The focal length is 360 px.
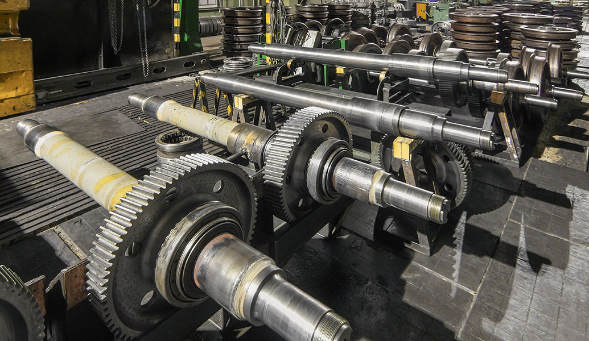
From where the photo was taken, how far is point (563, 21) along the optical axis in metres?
7.60

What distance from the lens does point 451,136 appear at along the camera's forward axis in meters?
2.27

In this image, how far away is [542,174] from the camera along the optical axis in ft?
12.9

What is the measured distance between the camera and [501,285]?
7.97 feet

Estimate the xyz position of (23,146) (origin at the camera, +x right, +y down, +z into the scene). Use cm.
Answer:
(-298, -27, 397)

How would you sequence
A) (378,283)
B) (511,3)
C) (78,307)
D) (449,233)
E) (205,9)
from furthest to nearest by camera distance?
(205,9), (511,3), (449,233), (378,283), (78,307)

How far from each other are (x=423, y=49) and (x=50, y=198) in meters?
4.78

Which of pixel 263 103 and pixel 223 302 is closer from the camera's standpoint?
pixel 223 302

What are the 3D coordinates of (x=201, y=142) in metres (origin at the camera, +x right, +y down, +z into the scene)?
(-0.63, -0.19, 2.43)

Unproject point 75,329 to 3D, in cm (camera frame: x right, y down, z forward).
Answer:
(-74, 54, 123)

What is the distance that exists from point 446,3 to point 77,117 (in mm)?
12210

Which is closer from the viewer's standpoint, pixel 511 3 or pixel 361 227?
pixel 361 227

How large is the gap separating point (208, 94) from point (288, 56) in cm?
238

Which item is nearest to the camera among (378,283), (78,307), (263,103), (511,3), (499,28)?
(78,307)

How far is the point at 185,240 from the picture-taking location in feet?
4.11

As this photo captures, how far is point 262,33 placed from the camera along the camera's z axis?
8234 mm

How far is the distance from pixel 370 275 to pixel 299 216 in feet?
2.93

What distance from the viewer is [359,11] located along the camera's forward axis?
10.6 meters

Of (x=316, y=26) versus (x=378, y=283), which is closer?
(x=378, y=283)

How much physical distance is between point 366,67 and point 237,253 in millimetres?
2742

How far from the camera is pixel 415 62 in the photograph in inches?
126

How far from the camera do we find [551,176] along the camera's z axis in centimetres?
389

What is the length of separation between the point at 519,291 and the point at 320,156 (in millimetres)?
1688
